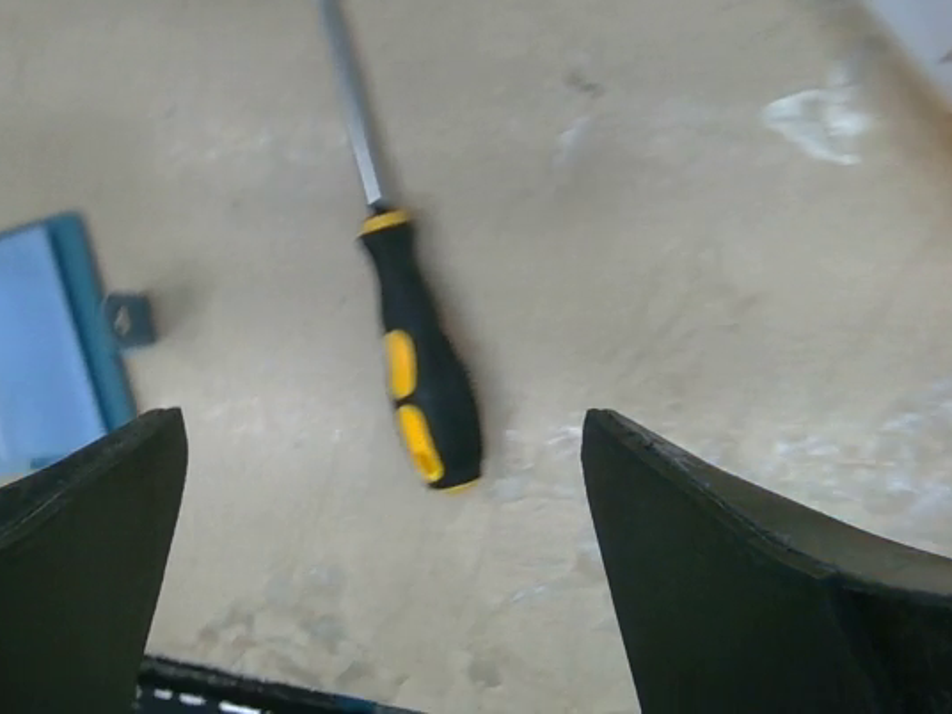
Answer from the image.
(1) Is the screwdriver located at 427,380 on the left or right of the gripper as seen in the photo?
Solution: right
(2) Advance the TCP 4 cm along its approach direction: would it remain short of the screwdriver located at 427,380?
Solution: yes
